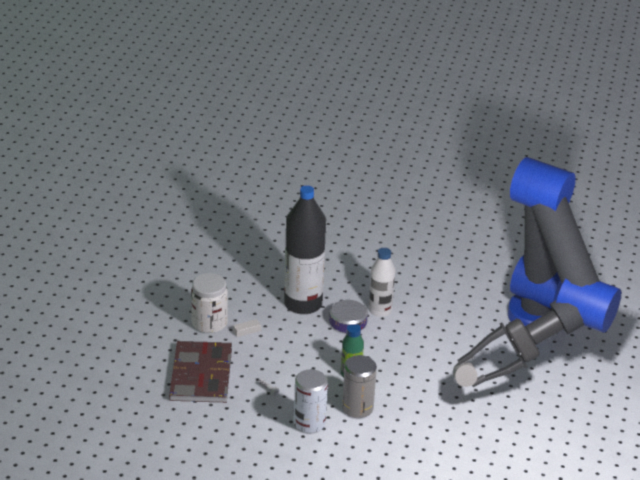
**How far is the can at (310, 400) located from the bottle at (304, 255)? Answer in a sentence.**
The can at (310, 400) and the bottle at (304, 255) are 0.39 metres apart.

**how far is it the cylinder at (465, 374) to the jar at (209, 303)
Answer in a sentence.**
The Euclidean distance from the cylinder at (465, 374) to the jar at (209, 303) measures 0.59 metres.

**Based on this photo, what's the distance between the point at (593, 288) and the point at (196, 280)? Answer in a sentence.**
The segment joining the point at (593, 288) and the point at (196, 280) has a length of 0.86 metres.

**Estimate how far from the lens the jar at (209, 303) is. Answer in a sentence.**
The camera is separated from the jar at (209, 303) by 3.27 metres.

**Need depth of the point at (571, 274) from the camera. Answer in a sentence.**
The photo places the point at (571, 274) at a depth of 3.06 metres.

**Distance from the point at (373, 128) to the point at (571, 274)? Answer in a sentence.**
Taking depth into account, the point at (571, 274) and the point at (373, 128) are 1.10 metres apart.

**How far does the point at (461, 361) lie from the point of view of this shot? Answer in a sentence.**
The point at (461, 361) appears at a camera distance of 3.08 metres.

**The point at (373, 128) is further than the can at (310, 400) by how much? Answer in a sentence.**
The depth gap between the can at (310, 400) and the farther point at (373, 128) is 1.00 metres.

